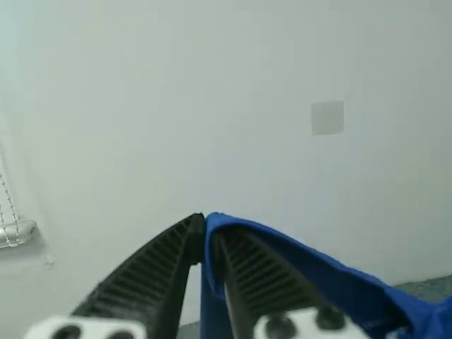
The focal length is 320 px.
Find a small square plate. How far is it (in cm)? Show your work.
Pixel: (328, 117)
Endpoints: (311, 117), (343, 117)
Apparent size = 343 - 311 = 32 px
Physical size ≈ 5.8 cm
Depth = focal length * physical size / apparent size = 320 * 5.8 / 32 = 58.0 cm
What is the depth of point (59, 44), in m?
0.51
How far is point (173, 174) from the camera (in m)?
0.56
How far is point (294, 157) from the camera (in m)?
0.57
